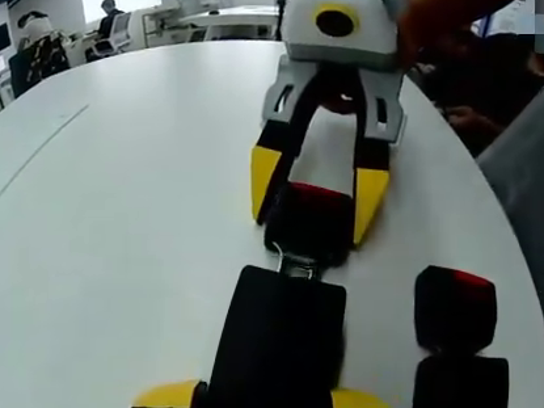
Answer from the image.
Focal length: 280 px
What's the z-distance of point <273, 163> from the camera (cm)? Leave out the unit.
17.8
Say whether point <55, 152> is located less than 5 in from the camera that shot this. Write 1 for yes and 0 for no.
0
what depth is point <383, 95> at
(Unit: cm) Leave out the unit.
17.3
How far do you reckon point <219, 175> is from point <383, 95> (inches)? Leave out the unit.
5.3
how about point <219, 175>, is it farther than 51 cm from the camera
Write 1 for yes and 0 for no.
0
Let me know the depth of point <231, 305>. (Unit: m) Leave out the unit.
0.109
